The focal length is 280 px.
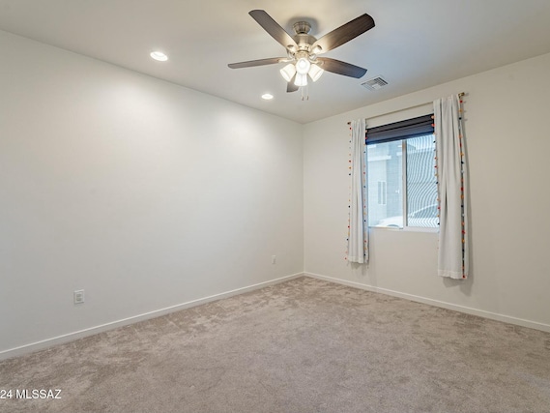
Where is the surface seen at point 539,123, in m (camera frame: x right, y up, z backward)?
(2.58, 0.81, -2.63)

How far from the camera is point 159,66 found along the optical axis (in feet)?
9.64

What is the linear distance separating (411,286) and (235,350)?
2.41 m

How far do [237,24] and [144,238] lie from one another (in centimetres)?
229

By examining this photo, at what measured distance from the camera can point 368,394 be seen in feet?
5.92

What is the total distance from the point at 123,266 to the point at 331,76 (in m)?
3.01

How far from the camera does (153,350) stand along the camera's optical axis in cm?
243

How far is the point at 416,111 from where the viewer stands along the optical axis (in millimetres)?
3512

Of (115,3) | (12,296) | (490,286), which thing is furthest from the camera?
(490,286)

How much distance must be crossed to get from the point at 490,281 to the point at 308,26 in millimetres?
3102

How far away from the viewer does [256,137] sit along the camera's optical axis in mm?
4198

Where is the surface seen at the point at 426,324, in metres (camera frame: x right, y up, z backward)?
(1.56, -1.21, -2.82)

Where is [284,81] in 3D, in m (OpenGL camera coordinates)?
(0.12, 1.43, -3.21)

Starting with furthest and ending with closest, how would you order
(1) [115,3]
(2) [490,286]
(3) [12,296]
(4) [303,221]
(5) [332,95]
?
(4) [303,221] > (5) [332,95] > (2) [490,286] > (3) [12,296] > (1) [115,3]

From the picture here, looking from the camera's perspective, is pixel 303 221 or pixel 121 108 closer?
pixel 121 108

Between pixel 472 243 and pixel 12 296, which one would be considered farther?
pixel 472 243

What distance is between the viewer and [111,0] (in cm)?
202

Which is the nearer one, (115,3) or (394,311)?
(115,3)

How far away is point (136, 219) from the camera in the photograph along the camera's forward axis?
3.08 meters

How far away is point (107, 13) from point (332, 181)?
3340 mm

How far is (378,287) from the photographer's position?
3.89 m

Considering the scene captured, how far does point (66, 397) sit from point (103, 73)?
2762mm

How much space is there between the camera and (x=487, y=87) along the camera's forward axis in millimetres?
2931
